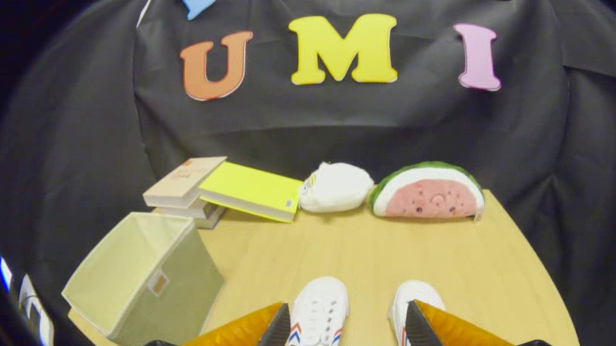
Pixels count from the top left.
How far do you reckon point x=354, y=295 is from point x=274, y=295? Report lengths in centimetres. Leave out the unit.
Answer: 14.2
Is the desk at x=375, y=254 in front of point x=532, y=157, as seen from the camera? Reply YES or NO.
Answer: YES
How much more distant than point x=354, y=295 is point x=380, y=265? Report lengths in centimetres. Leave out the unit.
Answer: 6.2
